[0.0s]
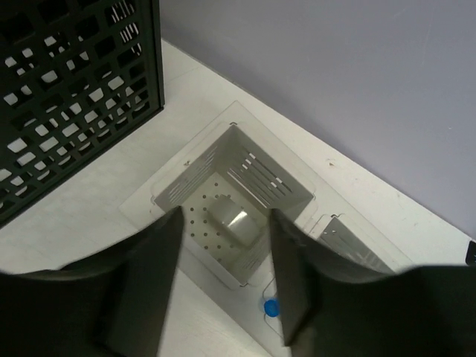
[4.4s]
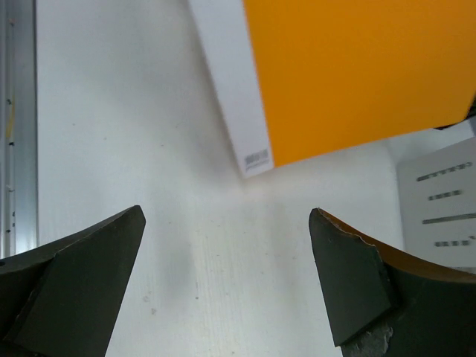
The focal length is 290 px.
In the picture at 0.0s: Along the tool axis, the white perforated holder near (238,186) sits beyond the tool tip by 9 cm.
